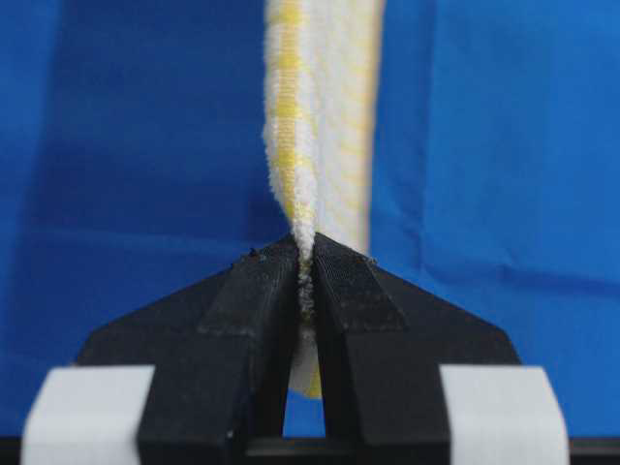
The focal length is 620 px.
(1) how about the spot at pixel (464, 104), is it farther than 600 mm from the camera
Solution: No.
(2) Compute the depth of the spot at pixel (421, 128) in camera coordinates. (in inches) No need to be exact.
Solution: Roughly 12 in.
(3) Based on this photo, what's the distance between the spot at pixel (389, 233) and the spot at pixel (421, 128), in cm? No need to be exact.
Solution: Roughly 6 cm.
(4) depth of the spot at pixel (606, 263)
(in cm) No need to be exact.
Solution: Roughly 30 cm.
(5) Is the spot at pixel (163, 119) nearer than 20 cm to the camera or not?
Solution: No.
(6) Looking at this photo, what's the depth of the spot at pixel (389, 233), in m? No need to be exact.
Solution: Roughly 0.29 m.
